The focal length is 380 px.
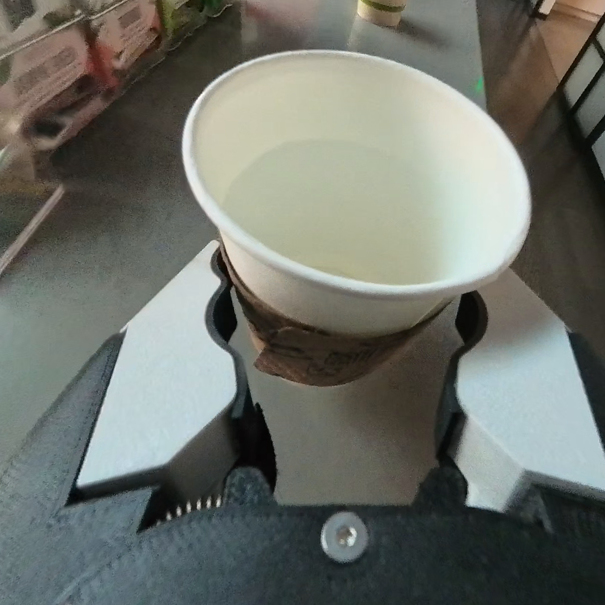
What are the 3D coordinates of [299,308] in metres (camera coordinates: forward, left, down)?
(0.092, 0.000, 0.001)

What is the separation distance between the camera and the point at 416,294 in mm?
73

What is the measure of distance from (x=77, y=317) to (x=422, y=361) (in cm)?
18.3

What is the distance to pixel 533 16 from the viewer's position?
381.8 cm

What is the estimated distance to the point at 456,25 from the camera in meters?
0.501

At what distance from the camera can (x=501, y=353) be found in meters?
0.078

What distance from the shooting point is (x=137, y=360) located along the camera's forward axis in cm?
8.7

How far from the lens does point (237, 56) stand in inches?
14.66

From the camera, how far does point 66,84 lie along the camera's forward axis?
0.827ft

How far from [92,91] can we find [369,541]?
325mm

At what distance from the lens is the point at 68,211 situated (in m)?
0.245

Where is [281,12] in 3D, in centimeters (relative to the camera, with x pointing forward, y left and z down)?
(44.4, 2.2, -36.0)

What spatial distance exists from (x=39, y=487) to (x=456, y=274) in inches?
3.90

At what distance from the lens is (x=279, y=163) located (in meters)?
0.126

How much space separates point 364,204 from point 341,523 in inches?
4.34

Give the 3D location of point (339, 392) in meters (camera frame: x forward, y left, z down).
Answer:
(0.197, -0.021, 0.045)
